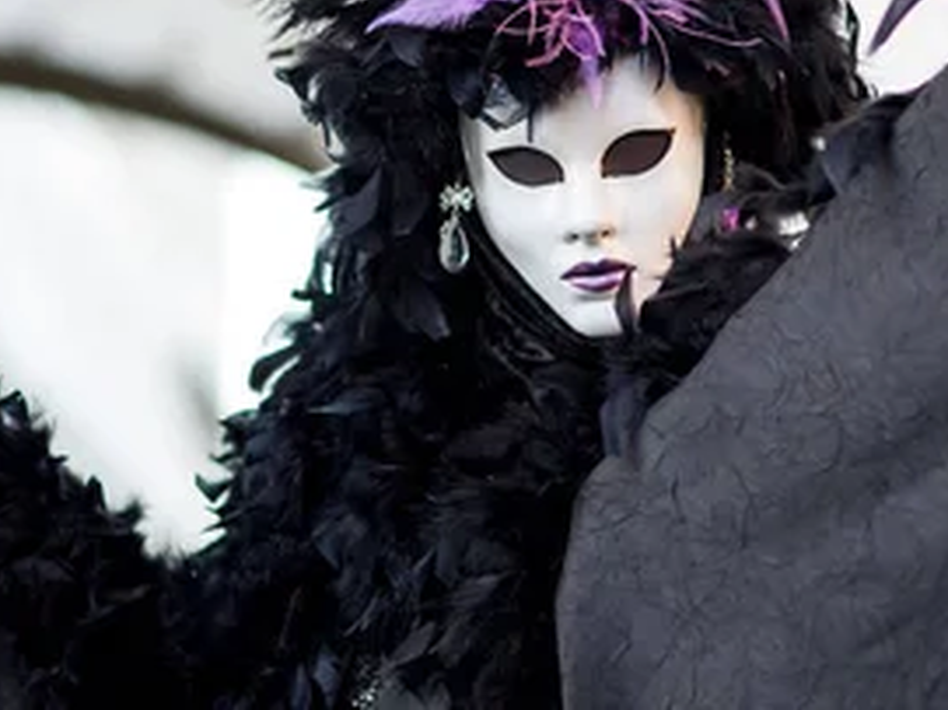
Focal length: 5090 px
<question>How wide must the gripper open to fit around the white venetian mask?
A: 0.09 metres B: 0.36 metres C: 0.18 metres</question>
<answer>C: 0.18 metres</answer>
